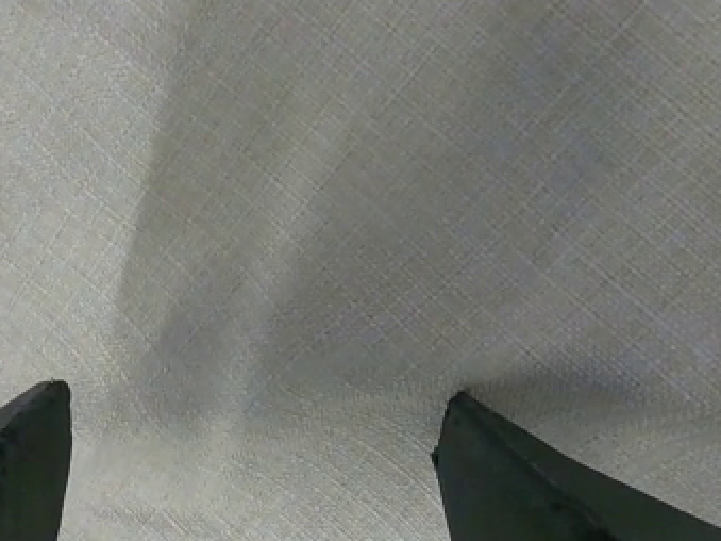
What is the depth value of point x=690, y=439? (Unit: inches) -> 5.6 inches
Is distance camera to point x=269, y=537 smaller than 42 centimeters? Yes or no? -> Yes
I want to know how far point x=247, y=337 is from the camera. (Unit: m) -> 0.159 meters
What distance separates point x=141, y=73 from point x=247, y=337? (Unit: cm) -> 5.3 centimeters
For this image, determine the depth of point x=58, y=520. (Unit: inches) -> 5.3 inches
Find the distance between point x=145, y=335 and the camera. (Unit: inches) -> 6.5 inches
